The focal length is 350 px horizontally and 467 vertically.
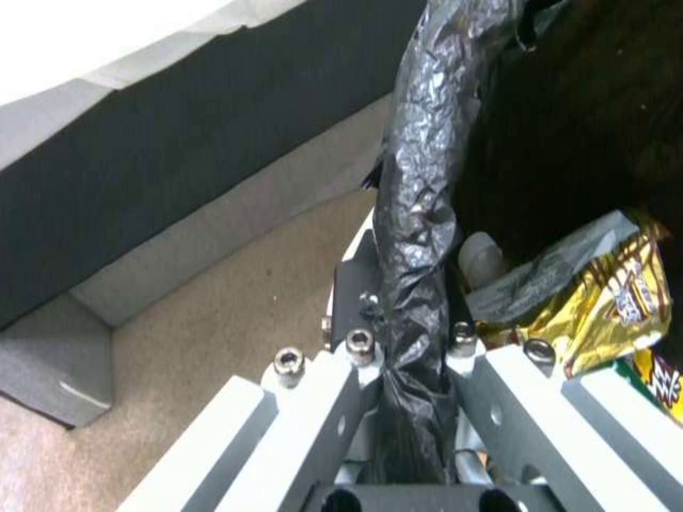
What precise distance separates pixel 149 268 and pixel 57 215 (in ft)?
0.685

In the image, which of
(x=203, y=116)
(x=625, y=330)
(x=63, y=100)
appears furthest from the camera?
(x=203, y=116)

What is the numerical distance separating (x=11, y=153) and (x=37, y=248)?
11.1 centimetres

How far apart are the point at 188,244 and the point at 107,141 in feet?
0.823

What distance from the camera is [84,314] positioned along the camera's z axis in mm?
515

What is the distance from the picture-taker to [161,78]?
0.267 meters

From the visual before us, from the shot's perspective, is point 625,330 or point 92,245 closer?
point 625,330

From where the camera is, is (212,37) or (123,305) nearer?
(212,37)

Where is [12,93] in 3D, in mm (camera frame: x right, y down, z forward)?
(-200, -77, 206)

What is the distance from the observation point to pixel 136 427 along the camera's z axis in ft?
1.712

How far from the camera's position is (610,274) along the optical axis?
0.570 feet

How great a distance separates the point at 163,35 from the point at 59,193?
0.159 metres

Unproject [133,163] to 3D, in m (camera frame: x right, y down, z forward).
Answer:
(-0.191, -0.067, 0.313)

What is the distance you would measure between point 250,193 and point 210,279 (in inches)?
6.21

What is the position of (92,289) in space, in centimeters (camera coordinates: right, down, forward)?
(-36.9, 3.2, 50.4)

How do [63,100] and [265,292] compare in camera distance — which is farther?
[265,292]

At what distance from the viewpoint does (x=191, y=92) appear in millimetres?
293

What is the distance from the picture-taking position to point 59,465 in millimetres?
512

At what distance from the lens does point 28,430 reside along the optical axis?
540 millimetres

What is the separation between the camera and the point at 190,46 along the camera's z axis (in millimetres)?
255

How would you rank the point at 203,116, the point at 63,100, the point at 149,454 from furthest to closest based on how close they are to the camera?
the point at 149,454 → the point at 203,116 → the point at 63,100

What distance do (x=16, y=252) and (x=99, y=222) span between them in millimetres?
72

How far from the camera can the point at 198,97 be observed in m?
0.300
